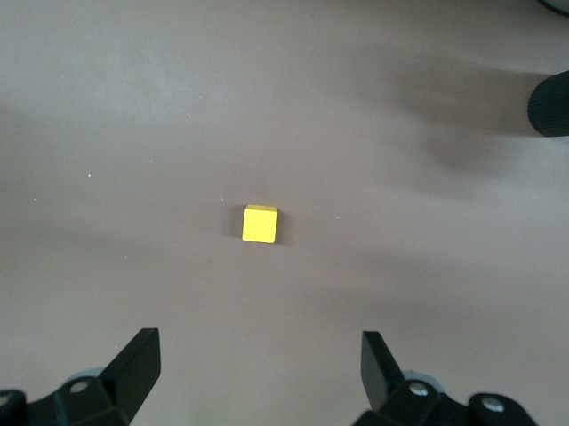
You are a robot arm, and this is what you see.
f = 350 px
**Question:** What's farther from the viewpoint: the surface at x=292, y=343 or the block @ x=259, y=223?
**Answer:** My answer is the surface at x=292, y=343.

**Question:** Find the depth of the surface at x=146, y=241. Give it in millimeters.
**Answer:** 580 mm.

**Question:** From the block @ x=259, y=223, how far is the surface at x=144, y=174? Give it in millimeters.
**Answer:** About 209 mm, straight-line.

**Question:** What is the distance between the camera and the surface at x=144, y=174? Give it in millimeters.
**Answer:** I'd say 560 mm.

